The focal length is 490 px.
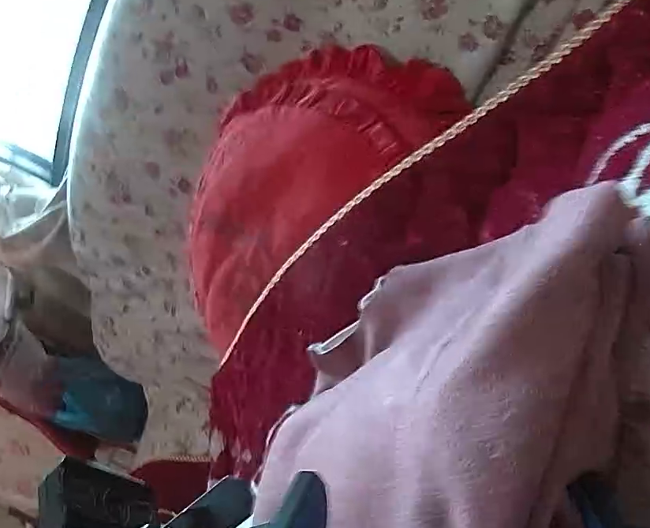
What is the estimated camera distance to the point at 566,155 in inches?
8.85

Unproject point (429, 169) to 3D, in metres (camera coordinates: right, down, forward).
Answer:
(0.060, -0.058, 0.285)

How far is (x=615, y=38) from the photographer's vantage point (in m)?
0.208

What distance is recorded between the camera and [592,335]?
0.110 m

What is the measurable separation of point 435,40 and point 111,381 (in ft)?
3.913

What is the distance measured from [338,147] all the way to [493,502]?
0.946ft

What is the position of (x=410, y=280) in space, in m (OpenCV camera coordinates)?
(0.043, 0.008, 0.244)

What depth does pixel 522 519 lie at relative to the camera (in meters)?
0.086

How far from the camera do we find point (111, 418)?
46.87 inches

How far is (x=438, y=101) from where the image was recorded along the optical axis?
13.40 inches

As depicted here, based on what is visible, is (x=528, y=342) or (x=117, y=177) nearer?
(x=528, y=342)

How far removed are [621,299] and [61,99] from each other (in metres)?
1.362

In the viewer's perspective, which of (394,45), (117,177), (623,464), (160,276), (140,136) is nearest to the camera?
(623,464)

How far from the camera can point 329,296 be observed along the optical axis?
31.2 centimetres

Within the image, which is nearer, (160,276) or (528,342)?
(528,342)

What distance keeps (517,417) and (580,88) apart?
0.674 feet

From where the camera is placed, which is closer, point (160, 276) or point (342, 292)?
point (342, 292)

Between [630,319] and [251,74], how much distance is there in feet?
1.578

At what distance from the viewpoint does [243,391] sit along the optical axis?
40.8 centimetres

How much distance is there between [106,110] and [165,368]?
464 millimetres

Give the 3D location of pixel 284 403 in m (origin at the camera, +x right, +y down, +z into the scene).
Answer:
(-0.032, 0.101, 0.349)

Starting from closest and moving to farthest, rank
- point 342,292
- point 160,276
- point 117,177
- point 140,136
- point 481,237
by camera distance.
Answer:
point 481,237, point 342,292, point 140,136, point 117,177, point 160,276

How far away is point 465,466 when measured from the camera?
9.6 centimetres
